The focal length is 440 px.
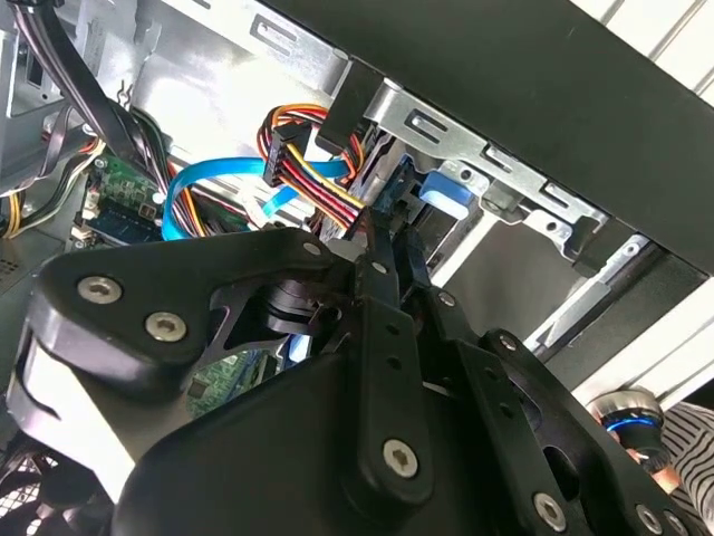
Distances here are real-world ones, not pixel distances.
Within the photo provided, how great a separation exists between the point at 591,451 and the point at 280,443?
70 mm

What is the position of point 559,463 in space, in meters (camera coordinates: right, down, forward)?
(0.047, 0.046, 0.101)

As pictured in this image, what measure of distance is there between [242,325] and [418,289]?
5.7 cm

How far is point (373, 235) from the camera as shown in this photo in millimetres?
141

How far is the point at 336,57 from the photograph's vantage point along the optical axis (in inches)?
4.53

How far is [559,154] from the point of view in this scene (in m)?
0.12

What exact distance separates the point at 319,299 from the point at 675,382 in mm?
429

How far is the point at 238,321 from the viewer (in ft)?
0.35

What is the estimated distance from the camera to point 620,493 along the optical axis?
0.08m

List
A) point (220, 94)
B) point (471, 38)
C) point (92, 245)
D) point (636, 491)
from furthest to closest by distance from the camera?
point (92, 245) > point (220, 94) > point (471, 38) > point (636, 491)

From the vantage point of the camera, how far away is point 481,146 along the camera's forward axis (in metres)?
0.13

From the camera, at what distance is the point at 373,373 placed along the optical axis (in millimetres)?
79

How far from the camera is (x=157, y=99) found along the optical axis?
290 mm

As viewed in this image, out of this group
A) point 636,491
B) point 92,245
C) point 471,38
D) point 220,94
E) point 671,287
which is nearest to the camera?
point 636,491

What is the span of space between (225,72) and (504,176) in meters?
0.22

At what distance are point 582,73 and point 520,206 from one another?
0.05 metres

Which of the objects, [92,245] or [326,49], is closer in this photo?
[326,49]

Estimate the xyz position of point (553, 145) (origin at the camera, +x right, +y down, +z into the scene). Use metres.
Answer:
(0.054, -0.032, 0.120)

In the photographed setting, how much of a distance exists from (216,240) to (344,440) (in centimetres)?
5.3

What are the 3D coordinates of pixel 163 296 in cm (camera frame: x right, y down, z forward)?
(-3.4, 0.6, 7.8)

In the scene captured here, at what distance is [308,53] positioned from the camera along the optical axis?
11.4cm

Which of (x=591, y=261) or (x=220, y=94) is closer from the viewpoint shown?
(x=591, y=261)

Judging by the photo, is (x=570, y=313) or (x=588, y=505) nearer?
(x=588, y=505)
